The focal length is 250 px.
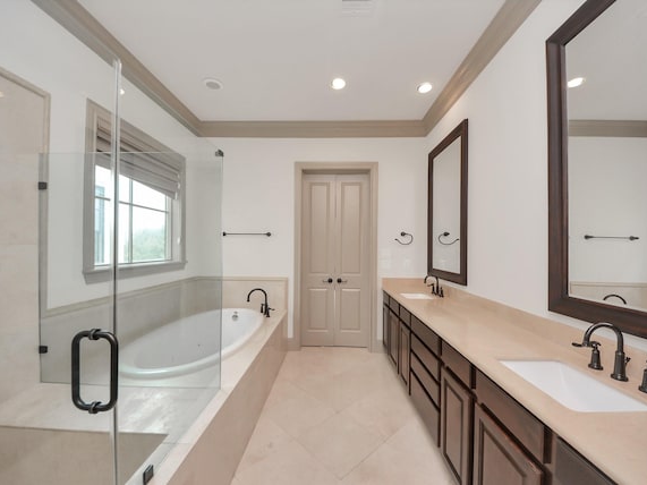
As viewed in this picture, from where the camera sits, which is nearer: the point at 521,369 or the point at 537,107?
the point at 521,369

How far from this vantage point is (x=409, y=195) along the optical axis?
314 centimetres

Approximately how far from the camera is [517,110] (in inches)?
62.9

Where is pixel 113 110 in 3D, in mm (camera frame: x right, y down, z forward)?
(-1001, -630, 1205)

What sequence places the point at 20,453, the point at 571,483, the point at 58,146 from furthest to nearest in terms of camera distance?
the point at 58,146
the point at 20,453
the point at 571,483

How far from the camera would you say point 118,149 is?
1.17m

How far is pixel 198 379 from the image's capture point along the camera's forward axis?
4.90 ft

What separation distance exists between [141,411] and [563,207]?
231 cm

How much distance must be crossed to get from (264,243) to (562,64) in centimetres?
291

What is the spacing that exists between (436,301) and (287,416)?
5.26 feet

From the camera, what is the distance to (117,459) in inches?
40.0

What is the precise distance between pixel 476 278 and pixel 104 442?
249 cm

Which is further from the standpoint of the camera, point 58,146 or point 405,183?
point 405,183

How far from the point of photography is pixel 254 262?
3215 mm

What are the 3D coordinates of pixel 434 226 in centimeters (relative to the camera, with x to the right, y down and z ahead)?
(128, -19, 289)

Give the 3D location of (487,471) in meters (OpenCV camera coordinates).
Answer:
(0.69, 0.96, 1.05)

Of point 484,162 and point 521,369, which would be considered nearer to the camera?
point 521,369

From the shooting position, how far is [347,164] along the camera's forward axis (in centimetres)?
316

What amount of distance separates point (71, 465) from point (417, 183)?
3501mm

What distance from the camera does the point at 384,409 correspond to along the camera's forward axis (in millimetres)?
2059

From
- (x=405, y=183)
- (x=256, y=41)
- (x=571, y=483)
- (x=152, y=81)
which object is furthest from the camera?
(x=405, y=183)

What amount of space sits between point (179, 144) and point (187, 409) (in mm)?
1795

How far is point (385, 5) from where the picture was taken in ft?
5.31
